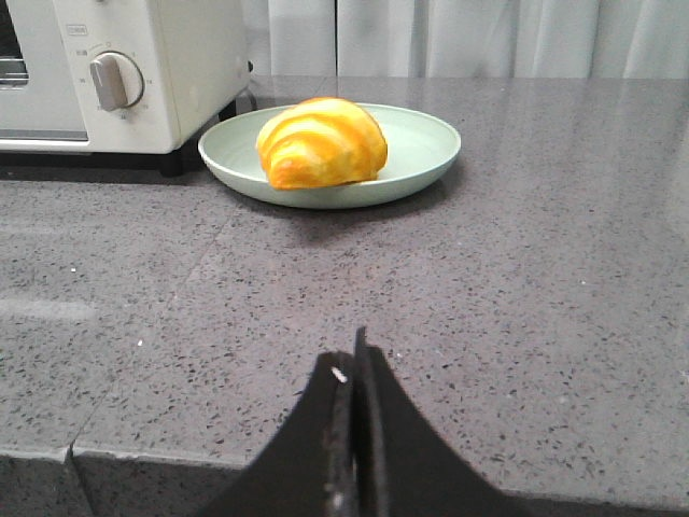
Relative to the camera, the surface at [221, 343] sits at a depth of twenty-four centimetres.
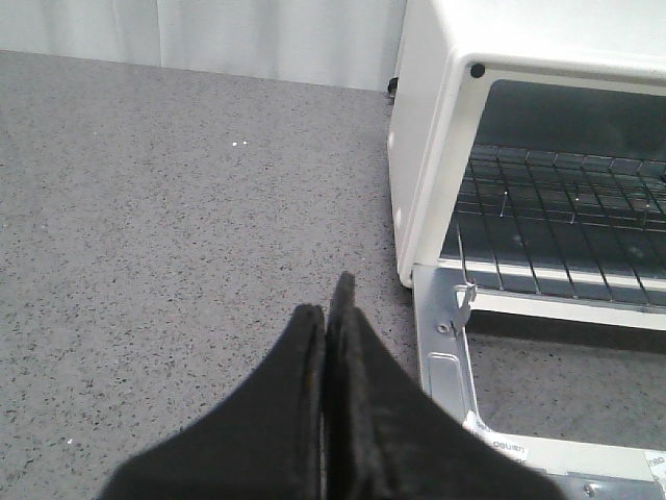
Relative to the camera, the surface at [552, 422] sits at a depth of thirty-three centimetres.
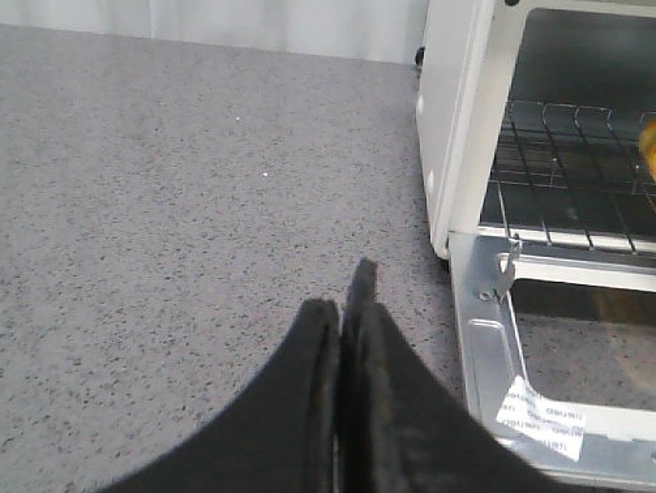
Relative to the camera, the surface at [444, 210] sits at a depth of thirty-nine centimetres.
